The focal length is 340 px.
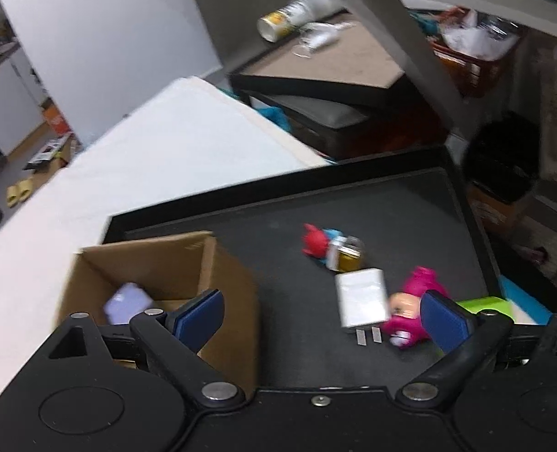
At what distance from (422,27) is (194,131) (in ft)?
1.225

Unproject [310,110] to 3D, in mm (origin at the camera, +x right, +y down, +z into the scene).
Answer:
(47, -177, 505)

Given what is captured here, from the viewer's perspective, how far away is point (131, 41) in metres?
1.293

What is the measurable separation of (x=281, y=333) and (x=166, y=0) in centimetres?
157.3

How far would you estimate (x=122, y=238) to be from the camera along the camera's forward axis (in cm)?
41.8

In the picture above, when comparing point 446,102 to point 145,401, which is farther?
point 446,102

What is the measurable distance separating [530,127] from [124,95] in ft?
5.237

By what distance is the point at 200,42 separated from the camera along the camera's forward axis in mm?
1477

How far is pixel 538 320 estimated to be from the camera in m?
0.216

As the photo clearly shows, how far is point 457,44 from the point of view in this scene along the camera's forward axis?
436 millimetres

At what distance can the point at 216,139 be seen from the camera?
494 millimetres

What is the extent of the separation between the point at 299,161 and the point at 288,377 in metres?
0.247

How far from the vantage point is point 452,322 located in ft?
0.301

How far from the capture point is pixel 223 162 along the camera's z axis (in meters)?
0.453

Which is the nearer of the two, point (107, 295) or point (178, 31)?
point (107, 295)

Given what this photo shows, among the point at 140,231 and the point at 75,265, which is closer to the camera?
the point at 75,265

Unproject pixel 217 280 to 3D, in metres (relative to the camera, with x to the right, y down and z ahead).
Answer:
(-0.042, 0.037, 0.230)

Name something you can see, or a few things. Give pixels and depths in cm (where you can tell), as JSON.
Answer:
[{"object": "pink doll", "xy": [412, 307]}, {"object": "white charger", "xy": [362, 298], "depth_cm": 26.1}, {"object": "green cube", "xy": [490, 305]}]
